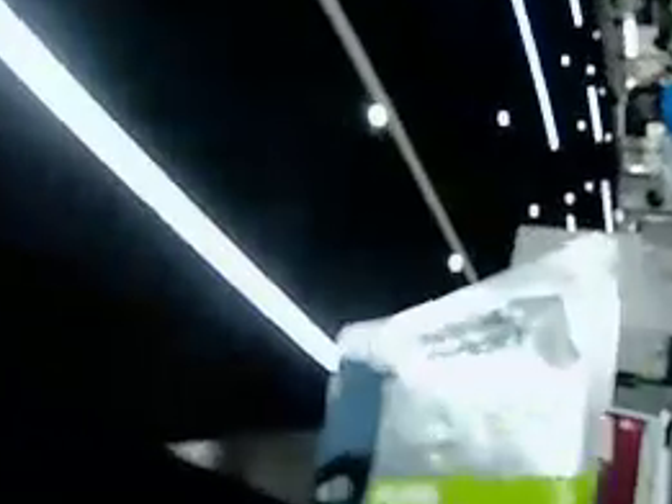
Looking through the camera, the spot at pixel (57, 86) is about 1.59 m away.
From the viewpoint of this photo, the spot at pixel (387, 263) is 3.84 m away.
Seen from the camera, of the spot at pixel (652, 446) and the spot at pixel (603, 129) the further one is the spot at pixel (603, 129).
